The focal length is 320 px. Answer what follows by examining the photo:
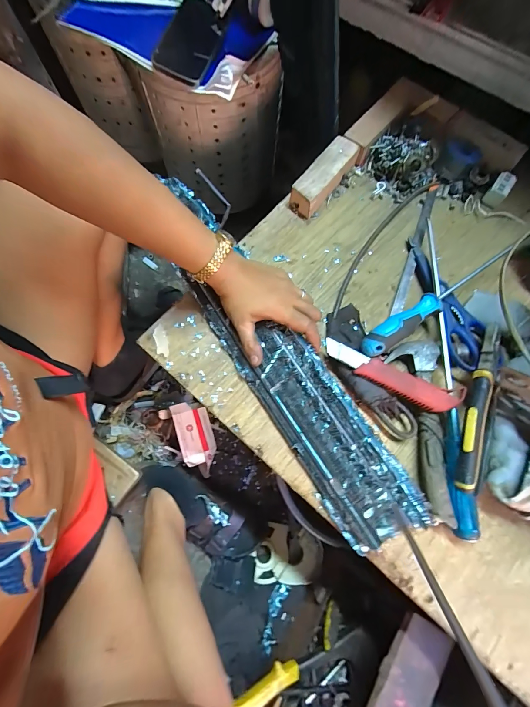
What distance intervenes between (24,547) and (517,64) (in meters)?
0.764

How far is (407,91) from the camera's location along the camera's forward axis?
0.489 metres

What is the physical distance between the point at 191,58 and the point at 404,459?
798mm

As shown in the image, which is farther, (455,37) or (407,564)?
(455,37)

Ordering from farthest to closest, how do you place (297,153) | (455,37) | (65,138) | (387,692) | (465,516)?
(297,153) → (455,37) → (387,692) → (465,516) → (65,138)

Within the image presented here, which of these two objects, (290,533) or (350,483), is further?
(290,533)

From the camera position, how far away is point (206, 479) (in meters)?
0.680

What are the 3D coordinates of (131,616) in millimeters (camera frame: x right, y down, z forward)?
(-149, 292, 357)

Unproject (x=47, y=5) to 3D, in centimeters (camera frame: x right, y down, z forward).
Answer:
(-37.2, -59.5, 53.2)

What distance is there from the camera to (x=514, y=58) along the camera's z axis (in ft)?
1.441

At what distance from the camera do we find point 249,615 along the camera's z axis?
558 mm

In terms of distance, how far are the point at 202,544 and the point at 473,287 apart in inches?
24.92

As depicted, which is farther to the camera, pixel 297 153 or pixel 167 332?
pixel 297 153

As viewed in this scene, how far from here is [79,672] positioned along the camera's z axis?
312 millimetres

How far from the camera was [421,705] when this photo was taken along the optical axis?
0.407 metres

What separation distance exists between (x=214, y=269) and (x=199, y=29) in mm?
514

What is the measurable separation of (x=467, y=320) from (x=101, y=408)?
0.714m

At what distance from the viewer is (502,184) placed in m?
0.464

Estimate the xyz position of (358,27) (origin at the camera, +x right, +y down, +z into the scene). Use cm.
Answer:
(15.2, -53.6, 52.1)

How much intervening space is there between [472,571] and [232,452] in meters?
0.454

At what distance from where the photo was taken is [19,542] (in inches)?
8.07

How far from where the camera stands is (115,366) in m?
0.601

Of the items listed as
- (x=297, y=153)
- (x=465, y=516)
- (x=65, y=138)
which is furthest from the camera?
(x=297, y=153)
